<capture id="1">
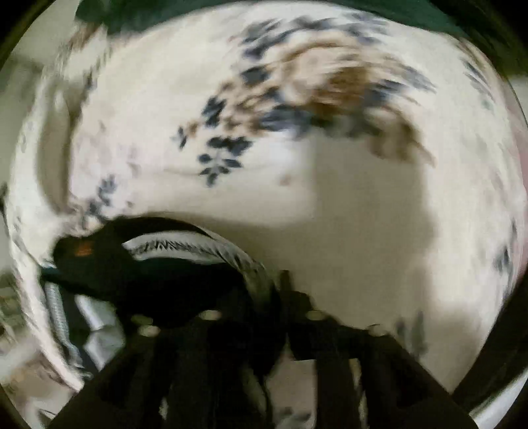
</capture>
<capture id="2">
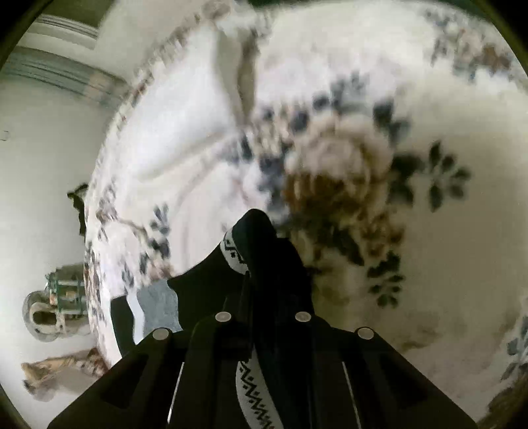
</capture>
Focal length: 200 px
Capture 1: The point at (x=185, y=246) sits 120 mm from the camera.
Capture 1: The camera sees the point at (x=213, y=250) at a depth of 117 mm.
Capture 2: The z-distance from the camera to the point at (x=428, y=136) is 124 mm.
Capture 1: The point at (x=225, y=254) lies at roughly 116 mm from the camera.
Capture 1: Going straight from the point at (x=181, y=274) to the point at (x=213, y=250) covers 34 mm.
